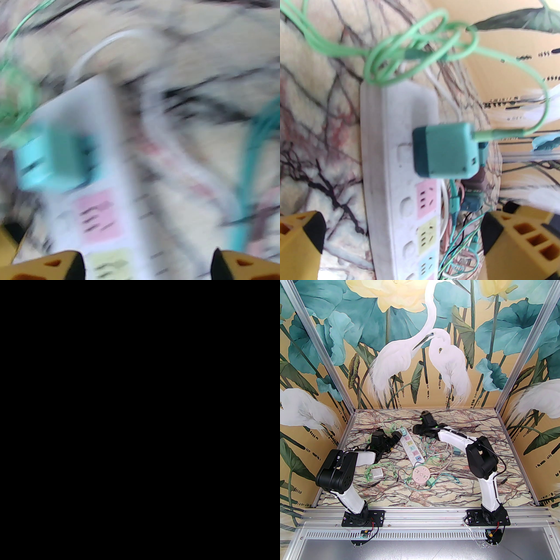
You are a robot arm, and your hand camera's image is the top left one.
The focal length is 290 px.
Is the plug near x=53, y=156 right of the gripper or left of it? Left, judging by the image.
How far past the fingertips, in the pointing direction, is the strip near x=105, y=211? 7.0 cm from the fingertips.
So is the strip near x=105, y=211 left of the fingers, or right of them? Left, as far as I can tell.
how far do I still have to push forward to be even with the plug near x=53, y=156 Estimated 7.6 cm.
